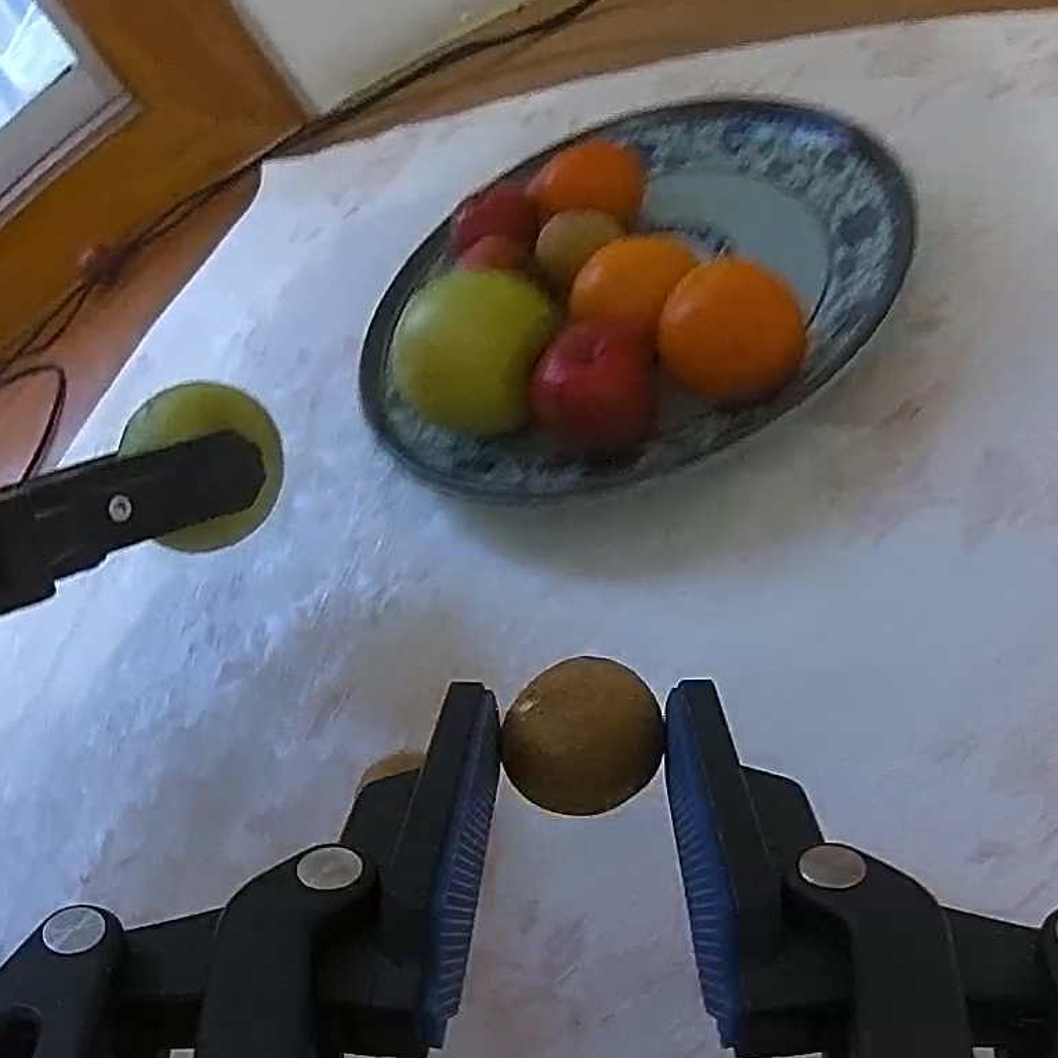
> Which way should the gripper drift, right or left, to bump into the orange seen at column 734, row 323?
right
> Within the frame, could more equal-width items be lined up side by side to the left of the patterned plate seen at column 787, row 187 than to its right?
yes
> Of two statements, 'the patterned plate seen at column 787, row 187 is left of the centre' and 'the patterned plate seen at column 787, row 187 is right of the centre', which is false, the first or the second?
the first
